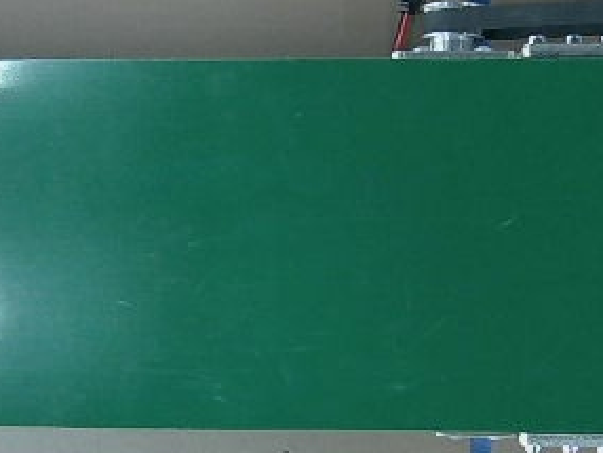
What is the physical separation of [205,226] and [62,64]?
3.48 inches

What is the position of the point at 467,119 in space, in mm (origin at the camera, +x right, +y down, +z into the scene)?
(66, -43, 388)

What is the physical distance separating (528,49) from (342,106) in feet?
0.254

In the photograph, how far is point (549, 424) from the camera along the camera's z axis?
0.383m

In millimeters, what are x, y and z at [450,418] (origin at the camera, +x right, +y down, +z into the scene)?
(60, 77, 389)

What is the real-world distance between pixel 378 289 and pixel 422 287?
18 millimetres

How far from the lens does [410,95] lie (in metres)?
0.390

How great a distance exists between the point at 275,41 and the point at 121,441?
20.4 centimetres

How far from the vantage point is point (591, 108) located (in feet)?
1.253

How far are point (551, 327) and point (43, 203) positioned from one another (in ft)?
0.700

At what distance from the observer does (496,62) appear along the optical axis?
1.263ft

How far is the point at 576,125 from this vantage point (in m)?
0.383

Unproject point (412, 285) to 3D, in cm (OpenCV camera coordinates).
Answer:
(4.5, 2.4, 39.2)

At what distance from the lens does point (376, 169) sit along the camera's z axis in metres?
0.393

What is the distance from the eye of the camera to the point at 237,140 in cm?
39.9

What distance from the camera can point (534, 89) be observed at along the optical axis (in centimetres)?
38.4

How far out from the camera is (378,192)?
393 mm

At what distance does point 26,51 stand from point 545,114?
0.247 meters
